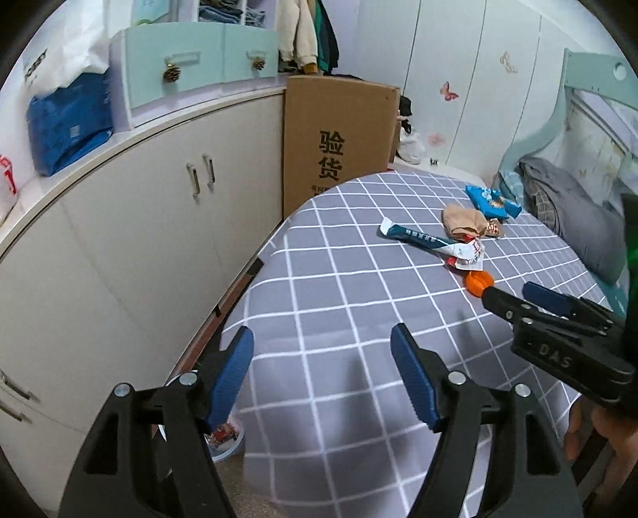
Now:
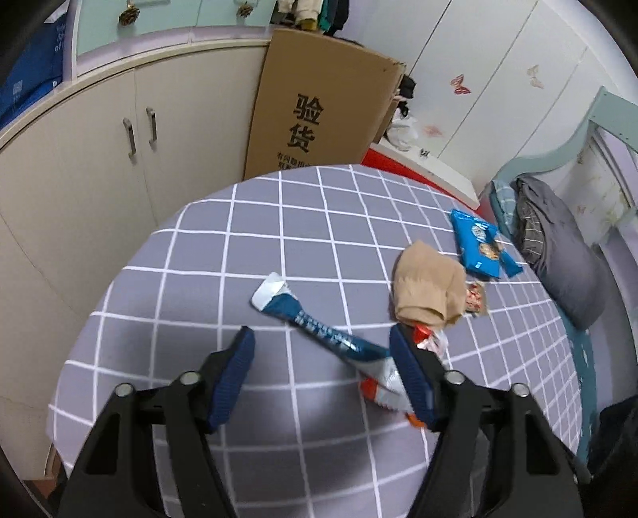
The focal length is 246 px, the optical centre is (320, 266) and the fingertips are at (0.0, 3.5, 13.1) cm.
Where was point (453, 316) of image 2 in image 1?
[482, 230]
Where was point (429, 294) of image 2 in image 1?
[465, 222]
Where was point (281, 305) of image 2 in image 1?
[395, 229]
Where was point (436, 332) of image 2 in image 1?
[476, 238]
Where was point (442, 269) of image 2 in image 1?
[468, 212]
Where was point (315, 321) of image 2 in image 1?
[415, 231]
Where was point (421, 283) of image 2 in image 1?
[459, 219]
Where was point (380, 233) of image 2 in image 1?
[427, 203]
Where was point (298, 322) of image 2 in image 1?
[407, 233]
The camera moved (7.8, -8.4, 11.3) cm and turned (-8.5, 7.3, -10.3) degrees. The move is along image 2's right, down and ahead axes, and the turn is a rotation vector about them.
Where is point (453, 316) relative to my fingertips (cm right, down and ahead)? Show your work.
In image 1: (482, 230)
Lens distortion: too large to triangulate
Depth ≈ 15.7 cm
Right of the camera ≈ 9.6 cm
Down from the camera ≈ 3.7 cm
From the fingertips = (right, down, depth) − fingertips = (9.6, 3.7, 15.7) − (0.0, 3.5, 13.1) = (9.6, 0.2, 2.6) cm
Between the fingers? no
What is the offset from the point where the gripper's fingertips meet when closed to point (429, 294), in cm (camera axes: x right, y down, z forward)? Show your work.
In image 1: (465, 222)
Lens distortion: too large to triangulate
Depth ≈ 16.2 cm
Right of the camera ≈ 7.8 cm
Down from the camera ≈ 2.0 cm
From the fingertips = (right, down, depth) − fingertips = (7.8, 2.0, 16.2) − (0.0, 3.5, 13.1) = (7.8, -1.5, 3.1) cm
Between the fingers? no
